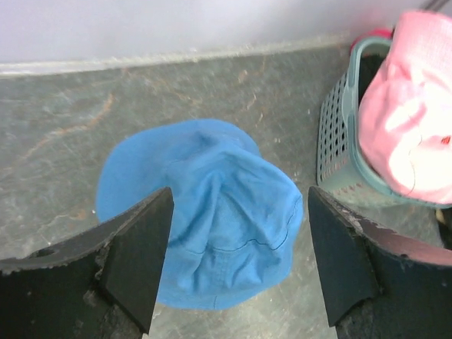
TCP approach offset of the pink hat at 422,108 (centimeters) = 20.2
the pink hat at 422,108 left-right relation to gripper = right
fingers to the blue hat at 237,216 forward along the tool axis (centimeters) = 5.3
